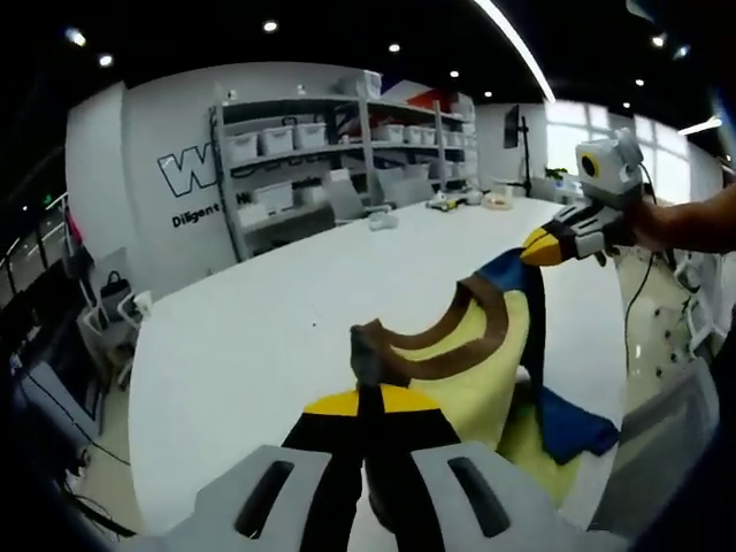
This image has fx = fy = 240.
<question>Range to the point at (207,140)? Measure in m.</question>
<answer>1.75 metres</answer>
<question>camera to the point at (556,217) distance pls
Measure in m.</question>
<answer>0.21 metres</answer>
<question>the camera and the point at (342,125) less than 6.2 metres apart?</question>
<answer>Yes</answer>
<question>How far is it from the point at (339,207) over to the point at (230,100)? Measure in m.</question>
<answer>1.42 metres</answer>
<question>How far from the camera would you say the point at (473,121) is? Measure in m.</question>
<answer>4.05 metres</answer>
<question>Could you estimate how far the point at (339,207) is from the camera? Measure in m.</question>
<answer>2.18 metres</answer>
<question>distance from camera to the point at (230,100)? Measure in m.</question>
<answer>1.32 metres</answer>
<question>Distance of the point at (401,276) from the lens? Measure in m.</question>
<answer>0.65 metres</answer>
